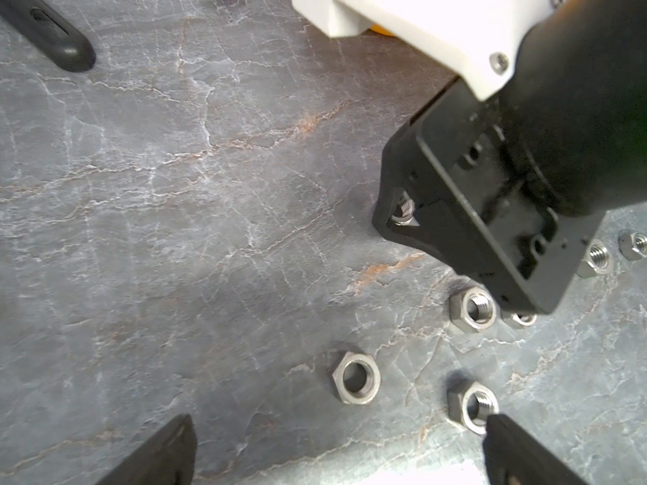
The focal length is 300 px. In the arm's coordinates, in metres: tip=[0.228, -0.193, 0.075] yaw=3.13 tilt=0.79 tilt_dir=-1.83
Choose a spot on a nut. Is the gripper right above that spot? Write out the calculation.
Nut: at (357, 382)
Spot straight below the gripper: (306, 401)
Offset right in the image ≈ 0.027 m
Offset up in the image ≈ 0.008 m
Image right, in the arm's axes = (cos(yaw), sin(yaw)) = (cos(3.13), sin(3.13)) = (-1.000, 0.012)
Image up, in the arm's axes = (-sin(yaw), cos(yaw)) = (-0.012, -1.000)
Move = offset right * image right + offset up * image up = 0.027 * (-1.000, 0.012) + 0.008 * (-0.012, -1.000) = (-0.027, -0.008) m
Goal = tip + move = (0.228, -0.193) + (-0.027, -0.008) = (0.201, -0.201) m
Distance to move = sqrt((-0.027)^2 + (-0.008)^2) = 0.028 m
Lined up (within 0.02 m)? 0.028 >= 0.02, so no
